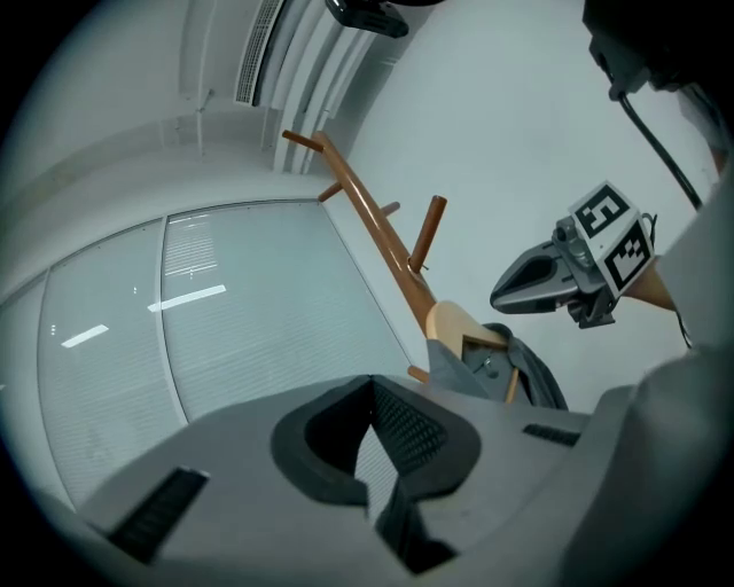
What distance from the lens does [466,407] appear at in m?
0.06

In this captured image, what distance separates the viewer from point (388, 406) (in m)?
0.08

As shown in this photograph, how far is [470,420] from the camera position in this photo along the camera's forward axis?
54mm

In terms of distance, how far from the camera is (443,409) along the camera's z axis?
2.52 inches

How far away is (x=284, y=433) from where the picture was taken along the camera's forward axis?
49mm
